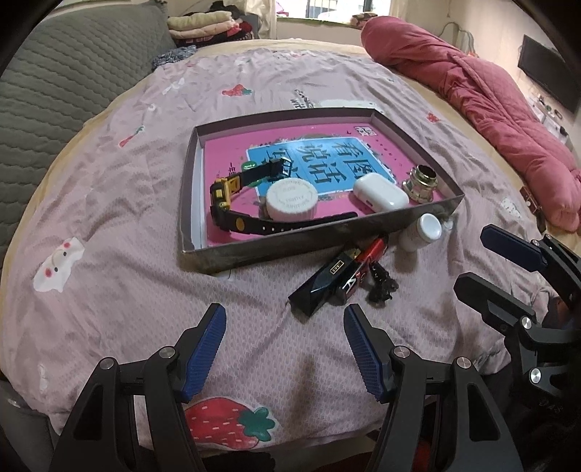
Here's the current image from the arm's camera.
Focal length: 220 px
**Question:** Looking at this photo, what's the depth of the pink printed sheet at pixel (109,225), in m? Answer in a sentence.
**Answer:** Measured from the camera, the pink printed sheet at pixel (109,225) is 0.212 m away.

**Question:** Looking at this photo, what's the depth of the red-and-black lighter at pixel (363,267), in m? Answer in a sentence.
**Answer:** Measured from the camera, the red-and-black lighter at pixel (363,267) is 0.184 m away.

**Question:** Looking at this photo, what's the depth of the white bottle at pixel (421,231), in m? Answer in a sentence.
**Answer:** Measured from the camera, the white bottle at pixel (421,231) is 0.175 m away.

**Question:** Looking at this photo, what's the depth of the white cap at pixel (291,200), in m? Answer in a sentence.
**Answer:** Measured from the camera, the white cap at pixel (291,200) is 0.202 m away.

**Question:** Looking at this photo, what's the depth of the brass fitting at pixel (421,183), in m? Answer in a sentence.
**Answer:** Measured from the camera, the brass fitting at pixel (421,183) is 0.210 m away.

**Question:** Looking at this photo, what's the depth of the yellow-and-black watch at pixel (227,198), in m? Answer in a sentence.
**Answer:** Measured from the camera, the yellow-and-black watch at pixel (227,198) is 0.180 m away.

